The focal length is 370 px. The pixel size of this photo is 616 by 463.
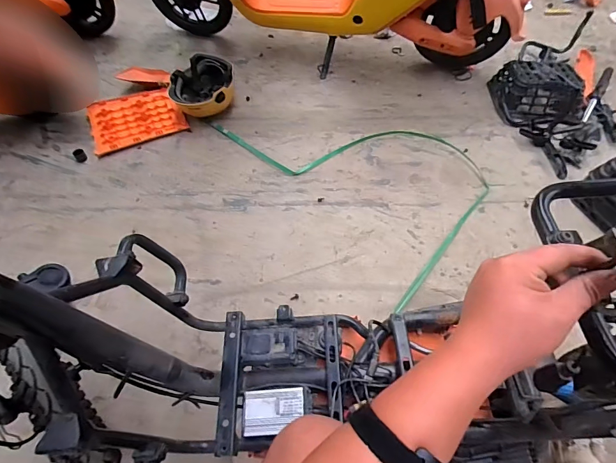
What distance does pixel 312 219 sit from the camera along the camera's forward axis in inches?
45.72

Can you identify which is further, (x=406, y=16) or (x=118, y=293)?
(x=406, y=16)

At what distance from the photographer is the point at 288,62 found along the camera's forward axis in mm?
1696

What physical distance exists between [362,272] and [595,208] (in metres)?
0.767

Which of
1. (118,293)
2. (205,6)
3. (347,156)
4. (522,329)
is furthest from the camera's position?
(205,6)

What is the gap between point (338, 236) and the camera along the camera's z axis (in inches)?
44.55

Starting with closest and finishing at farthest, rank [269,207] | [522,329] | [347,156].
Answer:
[522,329]
[269,207]
[347,156]

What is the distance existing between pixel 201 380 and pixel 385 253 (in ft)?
2.170

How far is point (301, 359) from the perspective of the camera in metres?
0.679

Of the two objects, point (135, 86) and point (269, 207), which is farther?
point (135, 86)

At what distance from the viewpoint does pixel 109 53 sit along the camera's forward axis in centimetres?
179.3

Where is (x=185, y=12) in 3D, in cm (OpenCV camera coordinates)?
(-55.8, -99.6, 169.1)

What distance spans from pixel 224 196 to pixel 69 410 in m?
0.869

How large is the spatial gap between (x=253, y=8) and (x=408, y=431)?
159.0 centimetres

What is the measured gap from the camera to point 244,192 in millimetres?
1224

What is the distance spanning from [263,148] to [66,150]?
74.2 cm

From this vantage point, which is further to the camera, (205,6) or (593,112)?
(205,6)

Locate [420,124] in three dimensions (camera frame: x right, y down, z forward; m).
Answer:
(0.432, -0.411, 1.427)

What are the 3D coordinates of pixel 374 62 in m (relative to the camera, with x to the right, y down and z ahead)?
(0.302, -0.768, 1.688)

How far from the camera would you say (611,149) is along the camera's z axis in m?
1.341

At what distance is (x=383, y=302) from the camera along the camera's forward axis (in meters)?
1.019

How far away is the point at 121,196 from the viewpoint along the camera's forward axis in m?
1.254

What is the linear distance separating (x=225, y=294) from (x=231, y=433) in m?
0.474
